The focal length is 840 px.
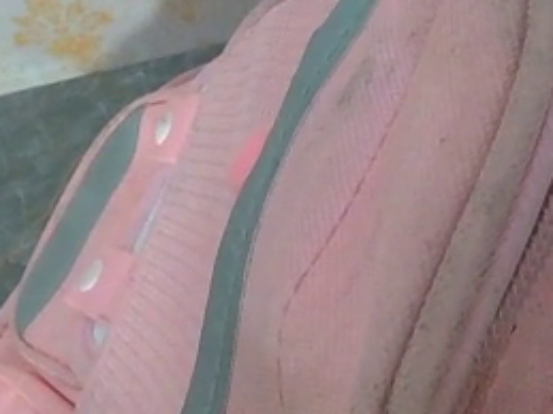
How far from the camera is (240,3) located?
463 millimetres

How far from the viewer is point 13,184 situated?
489mm

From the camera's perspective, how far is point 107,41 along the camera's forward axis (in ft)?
1.619

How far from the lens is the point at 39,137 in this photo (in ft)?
1.642

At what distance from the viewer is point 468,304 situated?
0.085m

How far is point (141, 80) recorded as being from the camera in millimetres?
495
